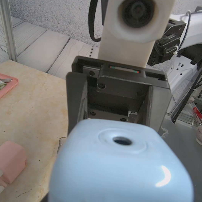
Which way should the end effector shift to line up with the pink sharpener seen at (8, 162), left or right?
left
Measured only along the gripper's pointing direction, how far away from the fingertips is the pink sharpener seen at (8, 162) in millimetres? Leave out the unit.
147
